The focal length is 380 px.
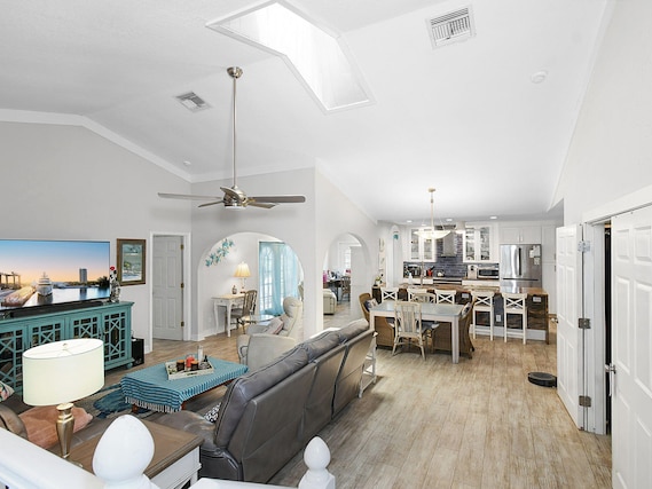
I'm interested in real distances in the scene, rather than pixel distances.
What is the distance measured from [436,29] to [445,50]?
30 cm

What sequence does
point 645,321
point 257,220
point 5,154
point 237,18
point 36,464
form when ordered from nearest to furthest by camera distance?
point 36,464 → point 645,321 → point 237,18 → point 5,154 → point 257,220

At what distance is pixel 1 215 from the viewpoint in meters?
4.54

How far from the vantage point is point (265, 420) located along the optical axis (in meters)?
2.42

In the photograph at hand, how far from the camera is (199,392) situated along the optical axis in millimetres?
3570

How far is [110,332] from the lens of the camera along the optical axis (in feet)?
16.9

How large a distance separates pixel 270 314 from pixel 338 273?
11.0ft

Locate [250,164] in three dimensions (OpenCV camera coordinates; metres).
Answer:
(-1.26, -1.33, 6.25)

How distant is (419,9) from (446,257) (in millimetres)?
8117

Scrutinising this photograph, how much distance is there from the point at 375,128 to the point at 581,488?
3963 millimetres

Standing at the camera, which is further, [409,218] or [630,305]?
[409,218]

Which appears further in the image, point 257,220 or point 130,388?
point 257,220

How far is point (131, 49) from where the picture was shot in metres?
3.27

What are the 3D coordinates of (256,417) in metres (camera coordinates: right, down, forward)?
(-0.43, 1.05, 2.30)

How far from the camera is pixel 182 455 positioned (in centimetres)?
177

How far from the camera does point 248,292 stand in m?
7.49

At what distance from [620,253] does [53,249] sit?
581cm

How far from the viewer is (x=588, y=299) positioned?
11.7 ft

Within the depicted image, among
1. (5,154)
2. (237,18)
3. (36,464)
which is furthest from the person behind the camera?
(5,154)

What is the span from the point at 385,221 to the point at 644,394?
7.50 m

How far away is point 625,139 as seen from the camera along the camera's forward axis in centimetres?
251

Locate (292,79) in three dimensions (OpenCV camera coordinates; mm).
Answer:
(-347, -1706, 3911)
